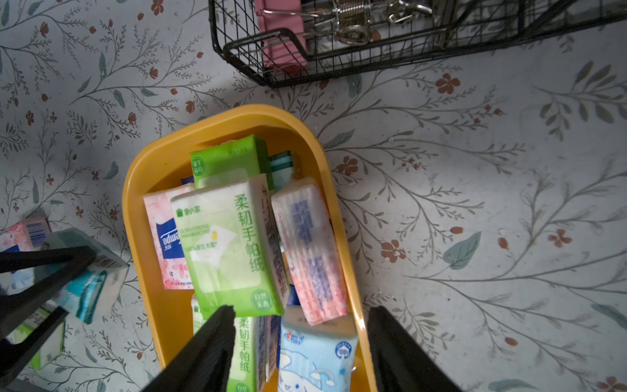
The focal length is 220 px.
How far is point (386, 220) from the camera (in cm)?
18.9
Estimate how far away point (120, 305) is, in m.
0.284
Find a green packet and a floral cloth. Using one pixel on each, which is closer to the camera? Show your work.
Green packet: pixel (223, 218), depth ≈ 12.4 cm
Floral cloth: pixel (475, 149), depth ≈ 16.7 cm
Compare the depths: 12.4 < 16.7
Closer: green packet
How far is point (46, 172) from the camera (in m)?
0.300
